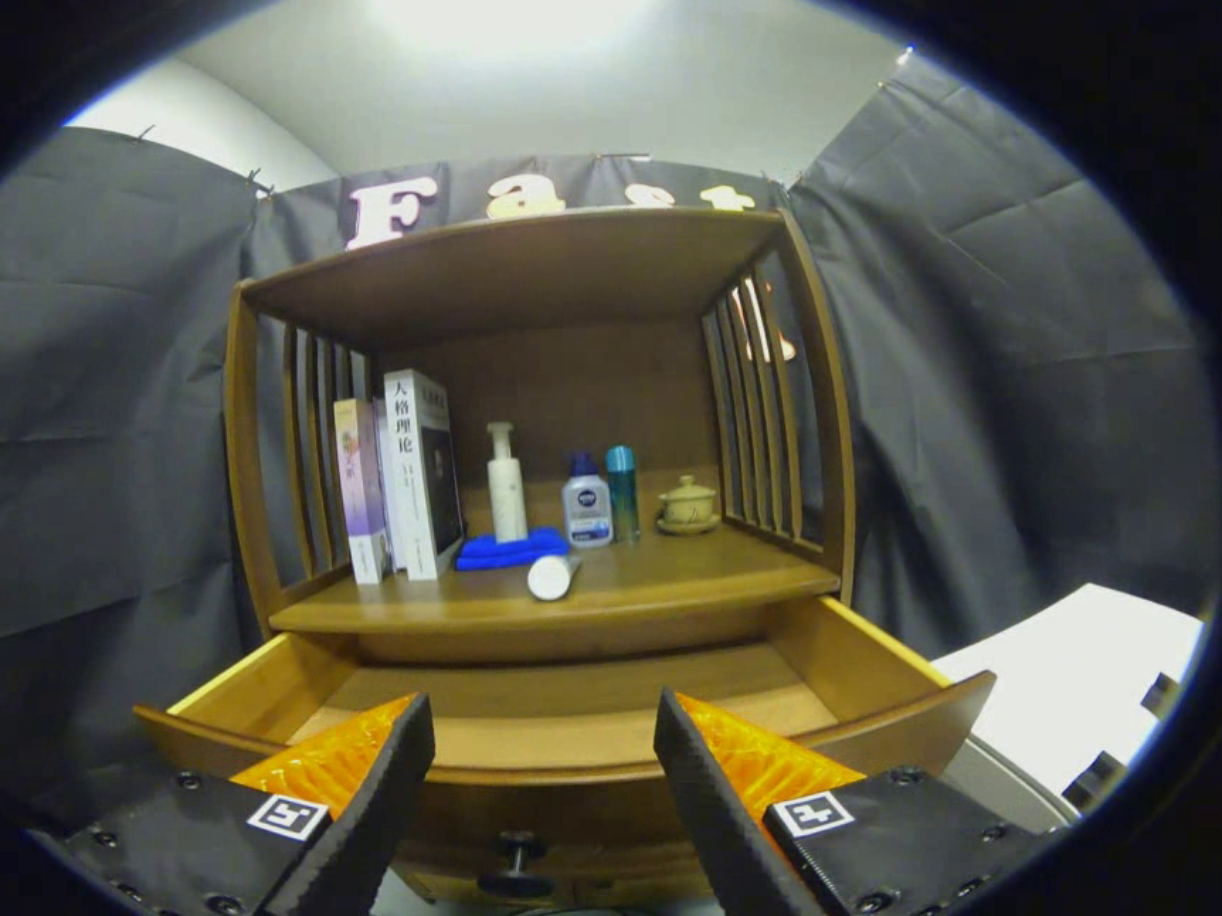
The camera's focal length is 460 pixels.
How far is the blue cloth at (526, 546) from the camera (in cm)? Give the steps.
Actual size ≈ 13.0 cm
Edge pixels: (457, 556), (565, 541)
Size in pixels = √((565 − 457)² + (556 − 541)²) = 109 px
Depth = focal length × actual size / size in pixels = 460 × 13.0 / 109 = 54.9 cm
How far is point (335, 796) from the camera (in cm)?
7.7
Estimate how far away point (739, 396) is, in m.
0.556
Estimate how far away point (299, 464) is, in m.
0.467
